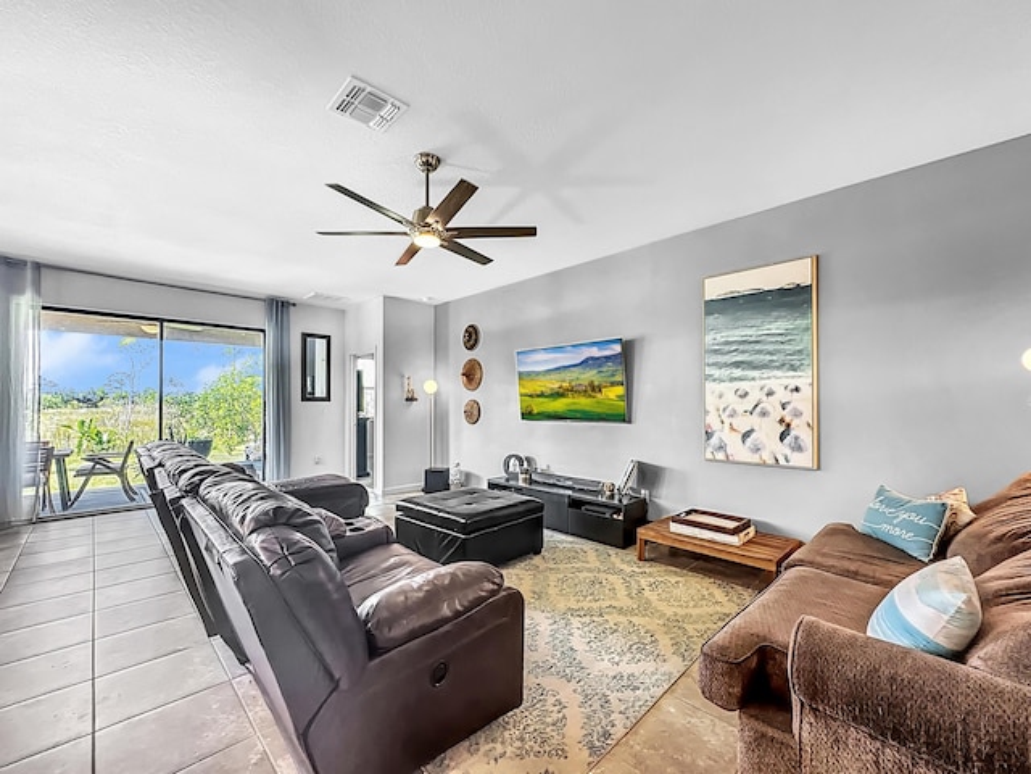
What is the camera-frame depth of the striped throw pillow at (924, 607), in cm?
124.4
